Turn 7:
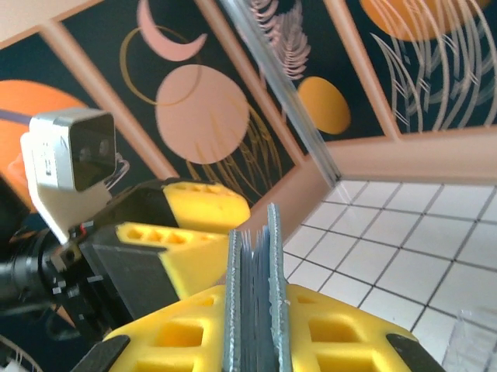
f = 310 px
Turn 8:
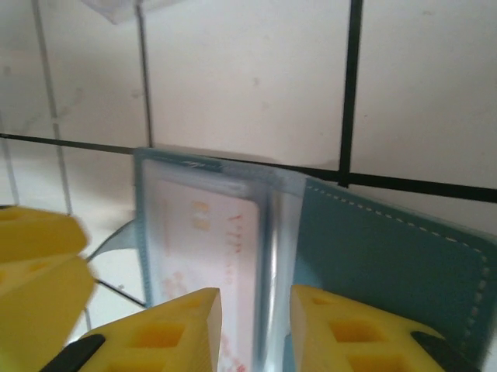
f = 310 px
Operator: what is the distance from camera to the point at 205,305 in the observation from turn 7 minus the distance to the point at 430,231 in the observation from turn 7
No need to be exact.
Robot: -52 centimetres
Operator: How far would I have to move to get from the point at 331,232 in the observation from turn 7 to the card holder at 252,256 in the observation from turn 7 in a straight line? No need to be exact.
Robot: 72 centimetres
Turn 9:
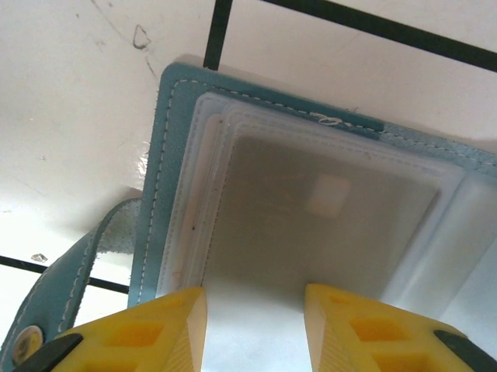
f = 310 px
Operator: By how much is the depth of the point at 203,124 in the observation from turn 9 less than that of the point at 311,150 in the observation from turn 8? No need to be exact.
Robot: 3 centimetres
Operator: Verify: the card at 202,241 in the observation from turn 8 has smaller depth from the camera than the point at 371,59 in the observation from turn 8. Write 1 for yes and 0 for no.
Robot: 0
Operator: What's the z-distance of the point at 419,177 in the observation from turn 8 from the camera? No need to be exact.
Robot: 9 centimetres
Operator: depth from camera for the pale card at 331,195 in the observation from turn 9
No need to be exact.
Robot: 9 centimetres
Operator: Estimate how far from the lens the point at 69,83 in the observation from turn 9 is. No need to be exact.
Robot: 8 centimetres
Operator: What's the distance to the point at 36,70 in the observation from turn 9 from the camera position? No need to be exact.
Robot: 8 centimetres
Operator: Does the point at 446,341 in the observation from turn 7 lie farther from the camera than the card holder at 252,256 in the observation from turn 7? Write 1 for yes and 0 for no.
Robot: 1
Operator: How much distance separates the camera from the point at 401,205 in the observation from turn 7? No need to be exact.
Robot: 70 centimetres
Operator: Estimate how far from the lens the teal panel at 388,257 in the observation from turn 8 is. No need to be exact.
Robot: 8 centimetres
